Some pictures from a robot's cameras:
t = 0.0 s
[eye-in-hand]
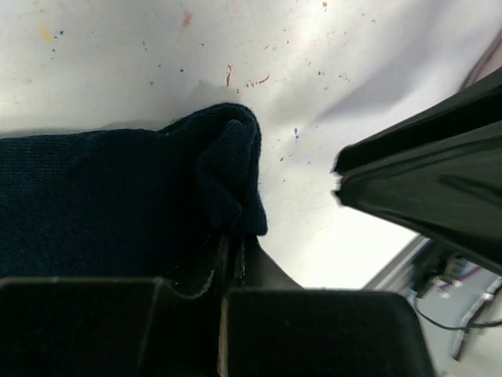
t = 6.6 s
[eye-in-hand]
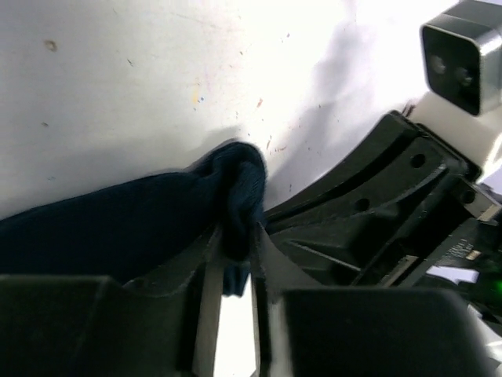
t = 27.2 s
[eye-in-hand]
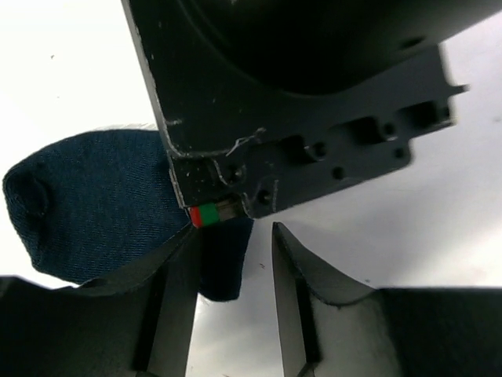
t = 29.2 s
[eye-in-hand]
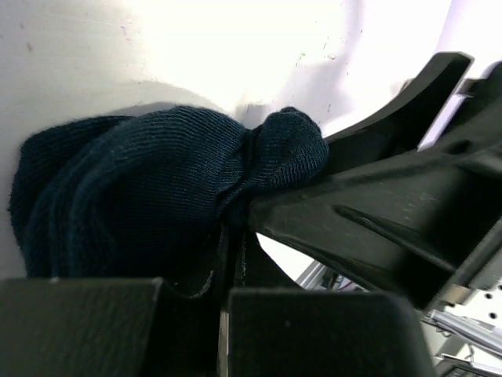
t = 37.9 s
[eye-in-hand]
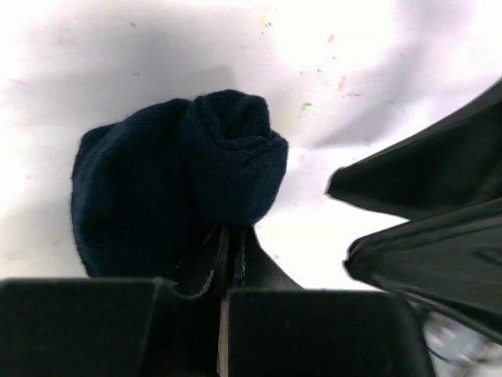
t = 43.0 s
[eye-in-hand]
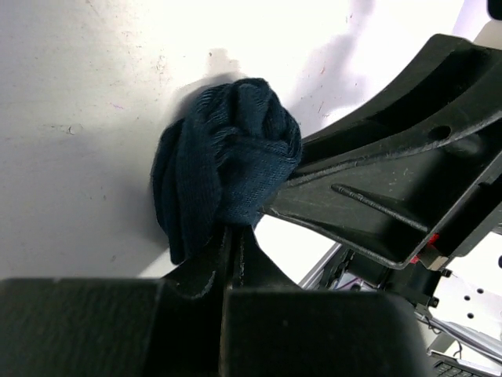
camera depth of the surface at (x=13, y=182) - 8.1 centimetres.
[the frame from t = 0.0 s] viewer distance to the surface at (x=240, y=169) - 12.8 centimetres.
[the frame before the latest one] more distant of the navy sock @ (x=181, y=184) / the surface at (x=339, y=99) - The surface at (x=339, y=99).
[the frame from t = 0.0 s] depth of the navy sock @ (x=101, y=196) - 11.6 centimetres.
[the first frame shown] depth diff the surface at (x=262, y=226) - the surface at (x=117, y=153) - 2.2 centimetres.
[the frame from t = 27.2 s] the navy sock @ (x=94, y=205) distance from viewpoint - 16.2 centimetres.
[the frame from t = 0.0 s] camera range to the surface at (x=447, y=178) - 10.5 centimetres.
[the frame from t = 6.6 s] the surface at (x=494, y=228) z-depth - 18.2 centimetres.
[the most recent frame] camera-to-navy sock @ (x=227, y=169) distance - 11.8 centimetres.
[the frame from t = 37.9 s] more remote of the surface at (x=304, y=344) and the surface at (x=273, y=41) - The surface at (x=273, y=41).
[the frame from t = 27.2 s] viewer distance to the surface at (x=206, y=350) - 17.0 centimetres.
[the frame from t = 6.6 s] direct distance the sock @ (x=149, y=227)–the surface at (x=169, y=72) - 6.4 centimetres.
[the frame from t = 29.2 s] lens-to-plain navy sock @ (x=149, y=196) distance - 10.3 centimetres.
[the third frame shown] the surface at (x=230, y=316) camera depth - 16.9 centimetres.
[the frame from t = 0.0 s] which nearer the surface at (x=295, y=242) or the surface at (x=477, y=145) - The surface at (x=477, y=145).
